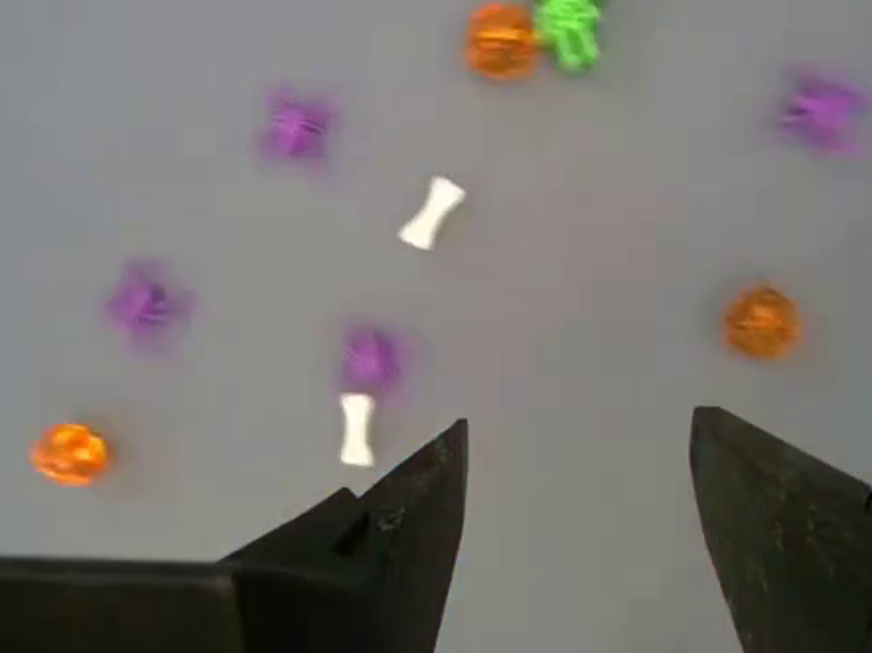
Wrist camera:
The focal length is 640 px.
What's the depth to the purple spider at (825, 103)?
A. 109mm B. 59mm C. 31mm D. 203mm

D

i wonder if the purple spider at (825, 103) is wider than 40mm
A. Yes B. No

B

